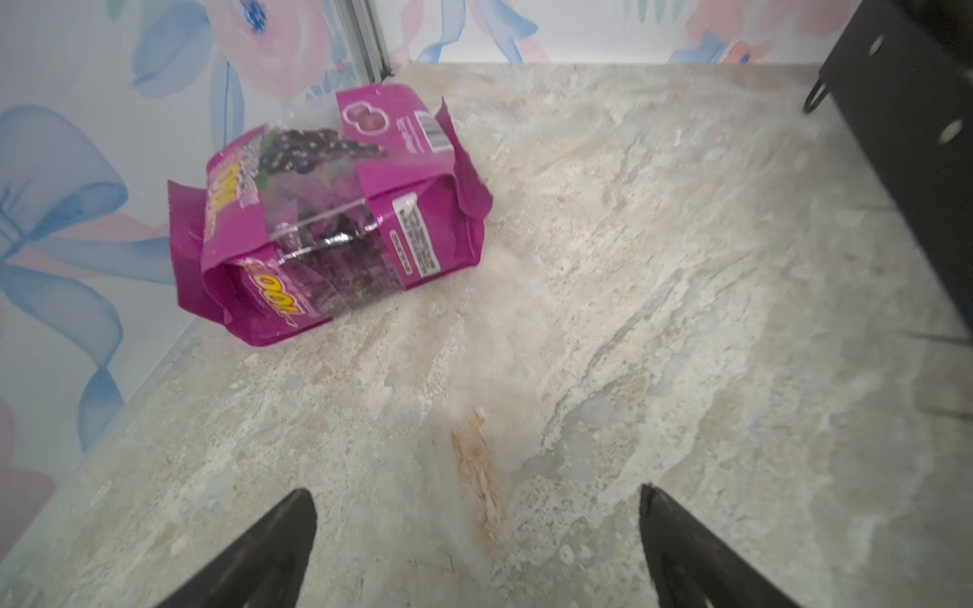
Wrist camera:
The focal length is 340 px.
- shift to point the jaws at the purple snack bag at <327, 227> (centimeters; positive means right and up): -7.5, +4.6
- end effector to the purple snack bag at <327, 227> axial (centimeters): 10.5
